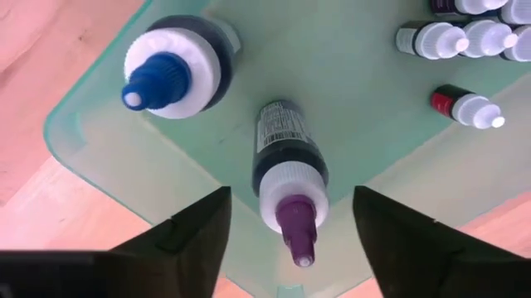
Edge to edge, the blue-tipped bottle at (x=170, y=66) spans 3.5cm.
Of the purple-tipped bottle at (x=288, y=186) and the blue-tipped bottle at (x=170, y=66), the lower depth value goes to the blue-tipped bottle.
